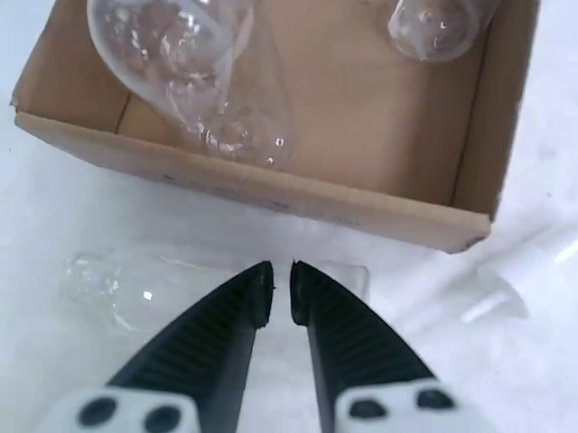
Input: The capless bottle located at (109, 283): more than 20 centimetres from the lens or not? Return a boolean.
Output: false
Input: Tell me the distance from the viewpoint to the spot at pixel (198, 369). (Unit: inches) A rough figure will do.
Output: 3 inches.
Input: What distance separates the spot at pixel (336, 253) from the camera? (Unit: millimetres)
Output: Close to 155 millimetres.
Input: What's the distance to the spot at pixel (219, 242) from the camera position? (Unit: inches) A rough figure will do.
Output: 6 inches, roughly.
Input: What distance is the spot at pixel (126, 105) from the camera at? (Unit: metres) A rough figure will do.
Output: Its depth is about 0.18 metres.
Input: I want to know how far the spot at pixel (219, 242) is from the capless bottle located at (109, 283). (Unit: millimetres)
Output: Just about 46 millimetres.
